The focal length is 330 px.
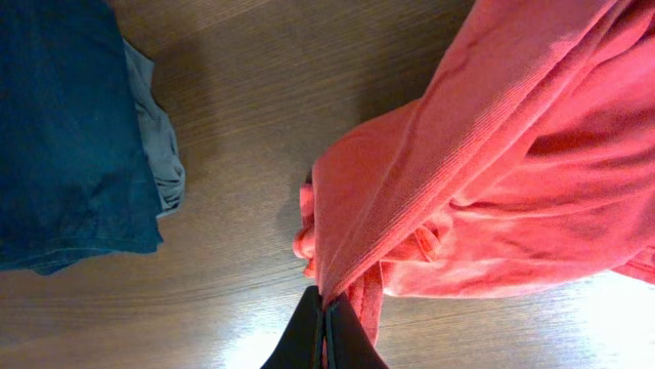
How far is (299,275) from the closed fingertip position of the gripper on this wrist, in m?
0.264

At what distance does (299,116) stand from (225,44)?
9.9 centimetres

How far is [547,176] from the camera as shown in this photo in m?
0.261

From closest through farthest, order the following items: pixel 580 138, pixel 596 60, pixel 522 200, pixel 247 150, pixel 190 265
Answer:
pixel 596 60 < pixel 580 138 < pixel 522 200 < pixel 247 150 < pixel 190 265

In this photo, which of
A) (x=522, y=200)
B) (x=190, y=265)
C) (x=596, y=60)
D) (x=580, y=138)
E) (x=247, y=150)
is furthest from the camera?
(x=190, y=265)

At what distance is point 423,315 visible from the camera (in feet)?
1.090

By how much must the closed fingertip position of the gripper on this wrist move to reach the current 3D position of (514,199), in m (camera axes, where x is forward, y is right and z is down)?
(0.178, 0.155, -0.022)

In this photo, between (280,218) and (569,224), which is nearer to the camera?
(569,224)

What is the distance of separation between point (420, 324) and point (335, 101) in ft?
0.773

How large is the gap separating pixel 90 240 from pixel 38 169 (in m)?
0.085

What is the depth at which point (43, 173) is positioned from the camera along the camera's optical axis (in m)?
0.310

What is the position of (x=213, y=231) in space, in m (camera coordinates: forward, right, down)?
(0.360, -0.124, 0.049)

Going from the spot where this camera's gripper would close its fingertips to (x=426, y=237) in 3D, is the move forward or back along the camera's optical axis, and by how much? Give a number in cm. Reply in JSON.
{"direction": "forward", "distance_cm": 19.2}

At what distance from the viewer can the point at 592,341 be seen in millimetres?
305

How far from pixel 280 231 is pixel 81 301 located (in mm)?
294

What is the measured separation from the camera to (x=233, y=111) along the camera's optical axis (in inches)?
12.92

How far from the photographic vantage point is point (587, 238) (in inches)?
10.48

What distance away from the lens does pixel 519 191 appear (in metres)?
0.270

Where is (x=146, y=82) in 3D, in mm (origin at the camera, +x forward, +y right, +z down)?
(329, -181, -103)

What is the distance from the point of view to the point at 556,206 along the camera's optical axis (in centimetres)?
26.5

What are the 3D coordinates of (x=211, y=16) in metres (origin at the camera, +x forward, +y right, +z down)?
(0.313, -0.111, -0.160)

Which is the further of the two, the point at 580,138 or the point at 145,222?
the point at 145,222

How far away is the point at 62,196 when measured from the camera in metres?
0.315

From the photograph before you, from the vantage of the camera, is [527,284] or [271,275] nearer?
[527,284]

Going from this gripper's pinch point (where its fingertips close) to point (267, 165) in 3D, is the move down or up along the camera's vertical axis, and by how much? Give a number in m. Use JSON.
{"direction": "up", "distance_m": 0.054}

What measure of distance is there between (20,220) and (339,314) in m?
0.410

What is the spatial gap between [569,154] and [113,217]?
37.9 cm
